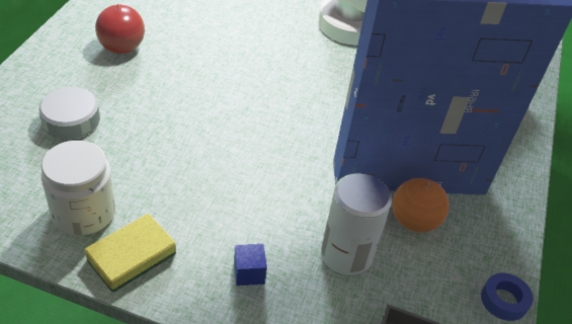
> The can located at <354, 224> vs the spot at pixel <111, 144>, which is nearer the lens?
can located at <354, 224>
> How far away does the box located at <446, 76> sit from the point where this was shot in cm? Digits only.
78.1
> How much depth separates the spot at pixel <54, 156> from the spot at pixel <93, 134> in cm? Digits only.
16.9
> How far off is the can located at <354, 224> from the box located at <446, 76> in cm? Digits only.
20.5
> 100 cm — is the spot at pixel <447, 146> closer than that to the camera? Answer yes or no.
yes
